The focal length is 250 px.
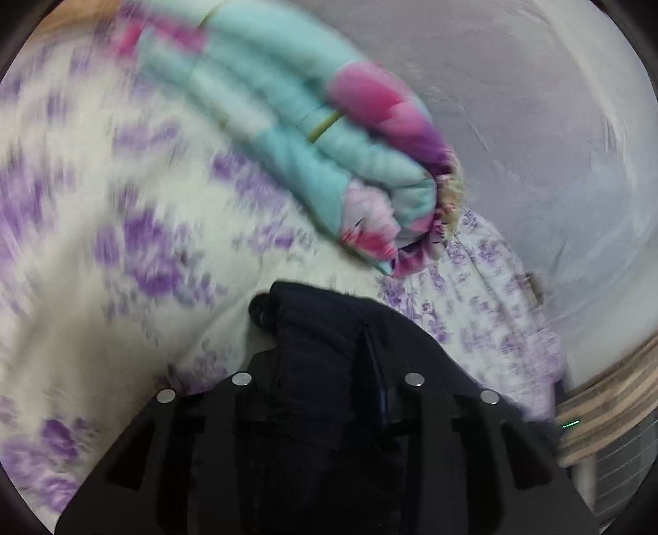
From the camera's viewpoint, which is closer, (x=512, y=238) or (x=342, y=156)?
(x=342, y=156)

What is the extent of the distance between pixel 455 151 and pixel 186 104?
21.25 inches

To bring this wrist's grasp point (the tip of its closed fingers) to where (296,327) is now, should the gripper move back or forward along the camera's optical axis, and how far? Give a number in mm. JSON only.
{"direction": "back", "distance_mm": 23}

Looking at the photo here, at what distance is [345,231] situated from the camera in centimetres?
16.8

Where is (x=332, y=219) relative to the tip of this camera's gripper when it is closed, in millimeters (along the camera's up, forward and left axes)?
(68, 36, -5)

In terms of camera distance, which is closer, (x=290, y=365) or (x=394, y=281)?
(x=290, y=365)

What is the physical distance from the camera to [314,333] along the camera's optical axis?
106 millimetres

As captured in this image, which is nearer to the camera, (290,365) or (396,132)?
(290,365)

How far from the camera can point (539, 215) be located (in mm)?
461

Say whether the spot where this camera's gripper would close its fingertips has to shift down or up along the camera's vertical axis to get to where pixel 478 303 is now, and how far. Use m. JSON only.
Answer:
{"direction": "down", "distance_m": 0.032}

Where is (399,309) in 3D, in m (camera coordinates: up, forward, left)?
(-0.030, 0.186, -0.055)

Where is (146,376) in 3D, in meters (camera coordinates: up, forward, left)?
(-0.037, 0.067, 0.063)

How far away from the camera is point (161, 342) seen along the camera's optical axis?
0.077 meters

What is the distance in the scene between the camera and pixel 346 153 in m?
0.154

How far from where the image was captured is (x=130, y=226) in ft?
0.274

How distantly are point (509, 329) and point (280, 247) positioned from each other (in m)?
0.617

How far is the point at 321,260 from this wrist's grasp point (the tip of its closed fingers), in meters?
0.051

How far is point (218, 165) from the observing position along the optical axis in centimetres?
13.7

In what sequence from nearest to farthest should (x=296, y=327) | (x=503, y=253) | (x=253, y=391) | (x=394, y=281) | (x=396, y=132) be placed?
1. (x=253, y=391)
2. (x=296, y=327)
3. (x=396, y=132)
4. (x=394, y=281)
5. (x=503, y=253)

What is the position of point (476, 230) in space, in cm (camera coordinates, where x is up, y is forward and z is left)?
(9.0, 49.2, -33.6)

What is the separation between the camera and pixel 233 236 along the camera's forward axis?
4.85 inches

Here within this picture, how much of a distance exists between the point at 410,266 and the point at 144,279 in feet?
0.609

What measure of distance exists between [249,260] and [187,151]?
3.06 inches

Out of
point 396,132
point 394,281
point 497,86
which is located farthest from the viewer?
point 497,86

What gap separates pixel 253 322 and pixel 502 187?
62.2 centimetres

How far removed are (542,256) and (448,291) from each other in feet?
1.499

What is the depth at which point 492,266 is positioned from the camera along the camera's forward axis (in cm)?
48.8
